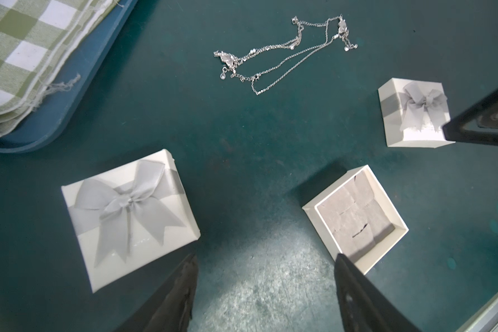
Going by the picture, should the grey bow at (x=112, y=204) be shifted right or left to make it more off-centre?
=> Left
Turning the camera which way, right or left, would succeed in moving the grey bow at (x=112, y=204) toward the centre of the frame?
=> Left
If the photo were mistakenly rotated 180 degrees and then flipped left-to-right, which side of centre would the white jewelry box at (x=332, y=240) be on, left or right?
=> Right
